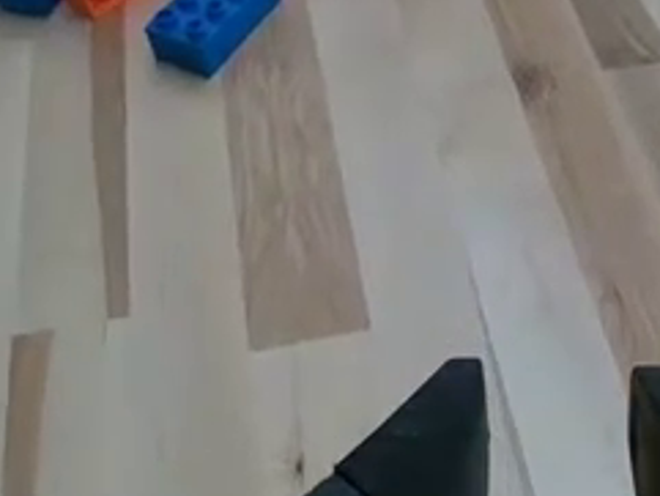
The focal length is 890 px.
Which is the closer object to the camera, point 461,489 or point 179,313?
point 461,489

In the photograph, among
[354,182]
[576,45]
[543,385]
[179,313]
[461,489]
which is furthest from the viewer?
[576,45]

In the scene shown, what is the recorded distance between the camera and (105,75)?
443mm

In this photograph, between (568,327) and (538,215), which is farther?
(538,215)

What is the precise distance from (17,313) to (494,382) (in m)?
0.186

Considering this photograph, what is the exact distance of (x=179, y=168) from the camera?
403 mm

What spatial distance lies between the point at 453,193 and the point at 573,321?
0.259 ft

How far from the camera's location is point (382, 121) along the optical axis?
40.7cm

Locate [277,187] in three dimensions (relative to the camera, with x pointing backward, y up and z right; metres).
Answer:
(-0.391, 0.026, -0.020)

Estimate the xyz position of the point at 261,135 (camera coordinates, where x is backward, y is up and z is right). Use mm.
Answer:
(-410, 50, -29)

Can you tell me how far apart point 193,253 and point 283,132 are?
0.236 ft

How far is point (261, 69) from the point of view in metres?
0.434

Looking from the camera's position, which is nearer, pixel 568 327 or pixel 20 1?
pixel 568 327

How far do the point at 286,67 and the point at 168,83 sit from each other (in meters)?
0.055

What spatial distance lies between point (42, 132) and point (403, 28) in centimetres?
17.4

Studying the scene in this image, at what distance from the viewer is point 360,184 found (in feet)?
1.270

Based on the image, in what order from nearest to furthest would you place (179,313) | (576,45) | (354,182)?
(179,313) < (354,182) < (576,45)

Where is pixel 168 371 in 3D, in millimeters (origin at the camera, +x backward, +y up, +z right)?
(-346, -46, -58)

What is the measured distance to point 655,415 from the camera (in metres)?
0.087

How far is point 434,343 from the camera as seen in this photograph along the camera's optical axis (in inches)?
13.32

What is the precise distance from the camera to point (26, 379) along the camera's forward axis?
0.351m

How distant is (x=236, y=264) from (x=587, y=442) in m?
0.156

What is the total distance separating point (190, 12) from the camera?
432mm
